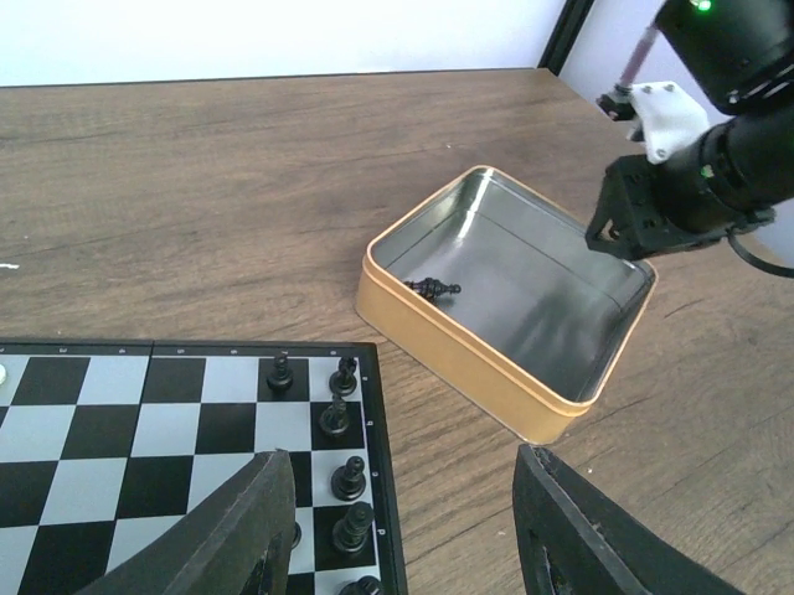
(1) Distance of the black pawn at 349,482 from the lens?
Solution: 26.3 centimetres or so.
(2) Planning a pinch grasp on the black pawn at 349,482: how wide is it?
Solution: 1.8 centimetres or so.
